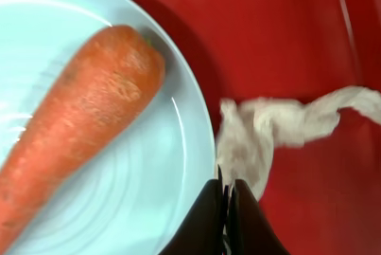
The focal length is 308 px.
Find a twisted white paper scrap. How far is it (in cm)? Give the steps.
Pixel: (286, 125)
Edges: (216, 162), (364, 87)
Size in pixels = √((364 − 216)² + (162 − 87)²) = 166 px
Physical size ≈ 8.5 cm
Depth = focal length × physical size / size in pixels = 308 × 8.5 / 166 = 15.8 cm
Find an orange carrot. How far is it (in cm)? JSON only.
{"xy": [68, 133], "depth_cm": 12.0}
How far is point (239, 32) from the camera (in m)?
0.159
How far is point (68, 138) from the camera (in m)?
0.121
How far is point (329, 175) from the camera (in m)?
0.162
